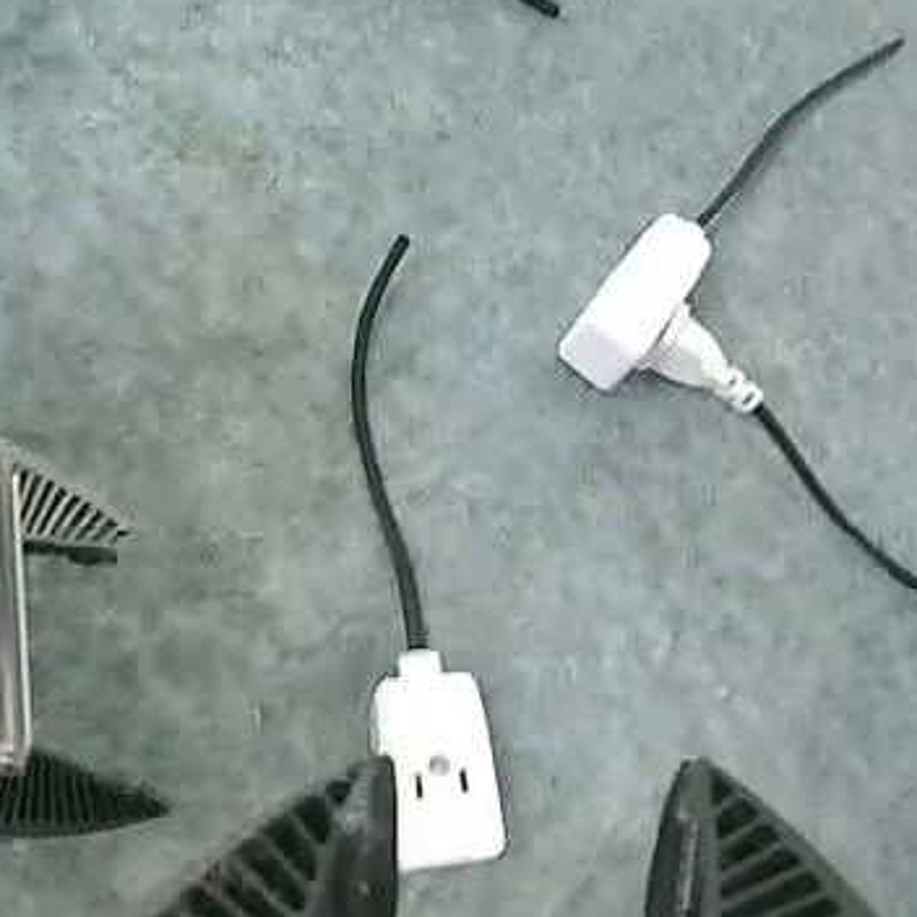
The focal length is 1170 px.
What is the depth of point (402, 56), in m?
0.36
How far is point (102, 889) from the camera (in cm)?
29.4
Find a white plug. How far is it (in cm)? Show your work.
Pixel: (636, 324)
Endpoints: (607, 277), (763, 391)
Size in pixels = √((763 − 607)² + (391 − 277)²) = 193 px
True size ≈ 5.9 cm
Depth = focal length × true size / size in pixels = 1170 × 5.9 / 193 = 35.8 cm
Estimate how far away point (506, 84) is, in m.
0.37
